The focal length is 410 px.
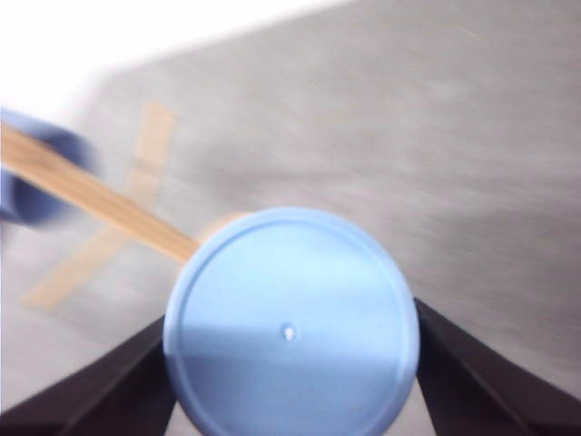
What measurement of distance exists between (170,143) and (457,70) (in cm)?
46.0

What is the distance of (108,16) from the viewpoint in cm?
78.1

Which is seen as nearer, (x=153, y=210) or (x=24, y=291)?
(x=153, y=210)

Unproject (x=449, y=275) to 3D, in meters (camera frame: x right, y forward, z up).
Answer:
(0.118, 0.321, -0.046)

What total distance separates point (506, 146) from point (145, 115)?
654 mm

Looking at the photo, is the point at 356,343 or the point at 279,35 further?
the point at 279,35

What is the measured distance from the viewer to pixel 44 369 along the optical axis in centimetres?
57.0

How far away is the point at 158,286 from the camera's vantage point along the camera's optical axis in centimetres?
51.8

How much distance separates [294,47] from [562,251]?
470 mm

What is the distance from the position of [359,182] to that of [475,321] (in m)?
0.18

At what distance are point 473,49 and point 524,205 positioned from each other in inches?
7.65

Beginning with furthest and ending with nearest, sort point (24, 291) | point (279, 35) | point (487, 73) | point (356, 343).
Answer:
point (24, 291), point (279, 35), point (487, 73), point (356, 343)

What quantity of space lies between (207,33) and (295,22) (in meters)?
0.20

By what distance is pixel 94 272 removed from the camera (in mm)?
617

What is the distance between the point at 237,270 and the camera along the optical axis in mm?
93

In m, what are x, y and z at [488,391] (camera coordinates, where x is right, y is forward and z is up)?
(0.036, 0.078, -0.033)

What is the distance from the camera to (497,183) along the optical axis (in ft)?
1.10

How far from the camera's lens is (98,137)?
868 mm

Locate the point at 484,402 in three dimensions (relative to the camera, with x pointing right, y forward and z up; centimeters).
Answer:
(3.6, 8.0, -3.6)

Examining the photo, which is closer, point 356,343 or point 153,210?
point 356,343

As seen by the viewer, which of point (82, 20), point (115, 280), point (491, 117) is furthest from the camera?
point (82, 20)

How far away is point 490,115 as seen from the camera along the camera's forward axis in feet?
1.22

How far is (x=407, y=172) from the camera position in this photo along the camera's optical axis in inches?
15.46
